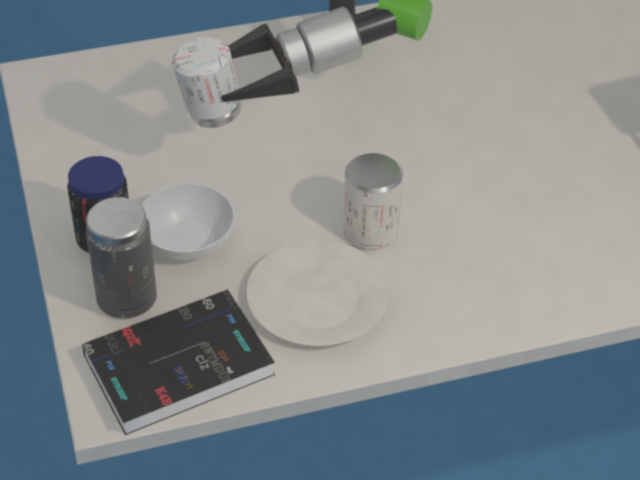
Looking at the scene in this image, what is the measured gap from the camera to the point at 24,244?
2.877m

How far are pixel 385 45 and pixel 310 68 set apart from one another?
1.235ft

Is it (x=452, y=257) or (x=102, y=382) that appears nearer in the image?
(x=102, y=382)

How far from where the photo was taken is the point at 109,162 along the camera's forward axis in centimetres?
167.6

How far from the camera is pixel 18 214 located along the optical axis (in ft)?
9.647

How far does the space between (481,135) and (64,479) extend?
1.076m

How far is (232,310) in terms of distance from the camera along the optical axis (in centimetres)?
162.9

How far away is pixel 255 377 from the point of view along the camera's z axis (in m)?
1.577

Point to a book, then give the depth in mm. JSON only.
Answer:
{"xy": [177, 361], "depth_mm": 1572}

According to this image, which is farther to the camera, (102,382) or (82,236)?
(82,236)

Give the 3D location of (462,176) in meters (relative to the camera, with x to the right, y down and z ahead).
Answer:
(0.197, -0.088, 1.838)

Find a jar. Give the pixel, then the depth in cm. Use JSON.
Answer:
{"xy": [121, 257], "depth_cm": 156.3}

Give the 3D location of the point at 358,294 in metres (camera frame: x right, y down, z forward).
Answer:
(0.048, 0.069, 1.676)

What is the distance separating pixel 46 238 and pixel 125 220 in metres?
0.222

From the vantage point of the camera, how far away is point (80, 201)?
1.653m

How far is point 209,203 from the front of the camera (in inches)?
69.20

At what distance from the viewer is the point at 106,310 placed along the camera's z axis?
163.9 centimetres

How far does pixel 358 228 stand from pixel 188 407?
332mm
